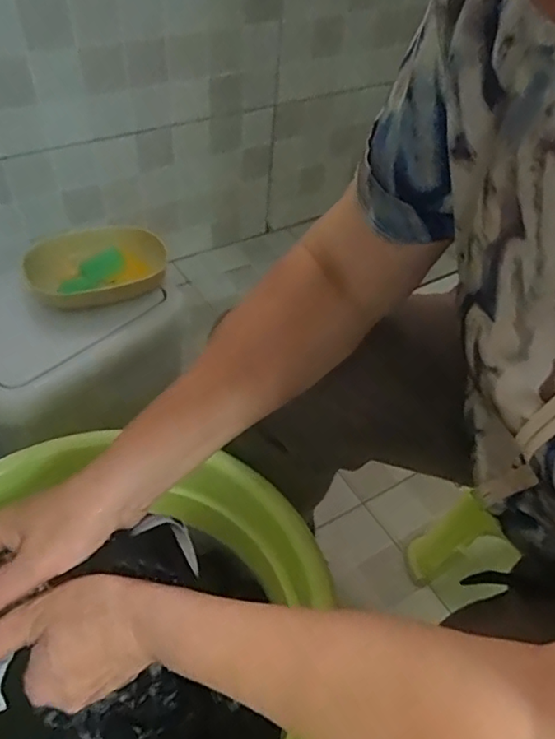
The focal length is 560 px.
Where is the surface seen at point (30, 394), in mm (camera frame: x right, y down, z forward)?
(-236, 24, 541)

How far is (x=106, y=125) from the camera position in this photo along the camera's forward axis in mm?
961

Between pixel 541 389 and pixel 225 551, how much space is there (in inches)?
14.38

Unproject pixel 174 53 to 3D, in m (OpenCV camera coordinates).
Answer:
(-0.173, -0.530, 0.945)

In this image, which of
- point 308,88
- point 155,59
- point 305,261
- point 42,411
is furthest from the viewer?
point 308,88

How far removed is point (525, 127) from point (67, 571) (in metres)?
0.349

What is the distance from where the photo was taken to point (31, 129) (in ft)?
2.932

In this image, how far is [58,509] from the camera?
1.123 ft

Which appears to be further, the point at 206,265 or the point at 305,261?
the point at 206,265

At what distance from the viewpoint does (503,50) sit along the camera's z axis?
0.249 meters

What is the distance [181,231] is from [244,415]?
86.6 cm

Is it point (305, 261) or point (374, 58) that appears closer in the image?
point (305, 261)

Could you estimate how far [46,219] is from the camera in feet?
3.374

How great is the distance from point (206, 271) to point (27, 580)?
946mm

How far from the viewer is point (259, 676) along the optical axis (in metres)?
0.274

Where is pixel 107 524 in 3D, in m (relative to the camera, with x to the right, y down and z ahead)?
(-0.108, 0.099, 0.360)

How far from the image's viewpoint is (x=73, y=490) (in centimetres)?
34.6

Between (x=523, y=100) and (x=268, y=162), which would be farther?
(x=268, y=162)

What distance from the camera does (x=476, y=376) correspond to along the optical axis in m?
0.335

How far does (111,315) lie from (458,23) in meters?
0.440

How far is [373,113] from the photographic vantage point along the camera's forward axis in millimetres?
1331

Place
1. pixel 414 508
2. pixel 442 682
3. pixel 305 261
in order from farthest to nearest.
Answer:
pixel 414 508, pixel 305 261, pixel 442 682

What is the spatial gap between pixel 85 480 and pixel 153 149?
85.1cm
